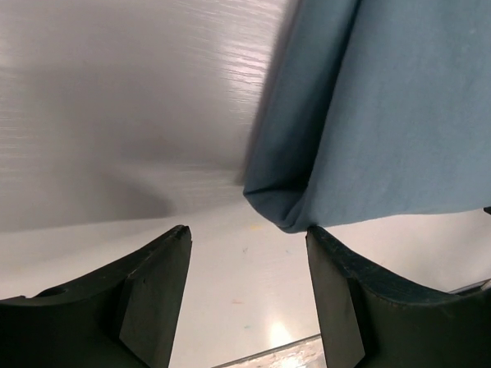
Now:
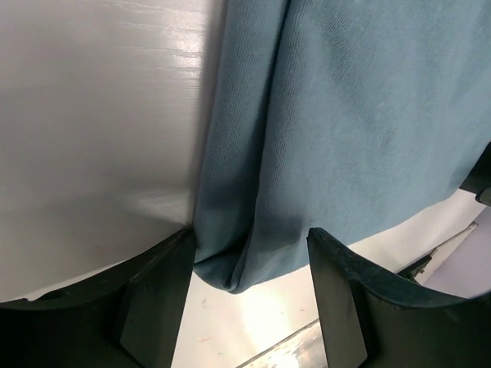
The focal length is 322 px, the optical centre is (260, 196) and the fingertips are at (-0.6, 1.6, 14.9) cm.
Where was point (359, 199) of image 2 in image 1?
[432, 155]
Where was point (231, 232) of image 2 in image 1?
[291, 165]
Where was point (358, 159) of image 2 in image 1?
[438, 102]
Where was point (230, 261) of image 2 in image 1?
[287, 198]
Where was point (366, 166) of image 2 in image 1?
[444, 113]
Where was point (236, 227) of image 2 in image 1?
[296, 161]
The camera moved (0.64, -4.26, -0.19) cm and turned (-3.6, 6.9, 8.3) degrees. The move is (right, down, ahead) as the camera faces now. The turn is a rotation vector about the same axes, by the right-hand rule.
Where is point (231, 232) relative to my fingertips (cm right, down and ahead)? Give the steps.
In image 1: (291, 165)
Lens distortion: small
Without the rotation = (291, 165) rotated by (3.6, -6.9, -8.3) degrees = (246, 143)
Parallax in y = 143 − 232 = -89 px
Pixels from centre = 143 − 196 = -53 px
Depth = (focal length × move down − pixels from centre × move ahead) ÷ parallax = (322 × (-4.26) − (-53) × (-0.19)) ÷ (-89) = (-1371.72 − 10.07) ÷ (-89) = -1381.79 ÷ (-89) = 15.5 cm
Right of the camera = (x − centre x) × depth ÷ focal length = (231 − 260) × 15.5 ÷ 322 = -1.4 cm
Down from the camera = (y − centre y) × depth ÷ focal length = (232 − 196) × 15.5 ÷ 322 = 1.7 cm
Offset = (right, down, depth) − fingertips = (-1.4, 1.7, 15.5) − (-0.6, 1.6, 14.9) = (-0.8, 0.1, 0.6) cm
Between the fingers? yes
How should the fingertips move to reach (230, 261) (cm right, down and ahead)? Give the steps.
In image 1: (287, 198)
Lens distortion: small
Without the rotation = (287, 198) rotated by (3.6, -6.9, -8.3) degrees = (247, 177)
Parallax in y = 177 − 261 = -84 px
Pixels from centre = 177 − 196 = -19 px
Depth = (focal length × move down − pixels from centre × move ahead) ÷ parallax = (322 × (-4.26) − (-19) × (-0.19)) ÷ (-84) = (-1371.72 − 3.61) ÷ (-84) = -1375.33 ÷ (-84) = 16.4 cm
Right of the camera = (x − centre x) × depth ÷ focal length = (230 − 260) × 16.4 ÷ 322 = -1.5 cm
Down from the camera = (y − centre y) × depth ÷ focal length = (261 − 196) × 16.4 ÷ 322 = 3.3 cm
Offset = (right, down, depth) − fingertips = (-1.5, 3.3, 16.4) − (-0.6, 1.6, 14.9) = (-0.9, 1.7, 1.5) cm
Between the fingers? no
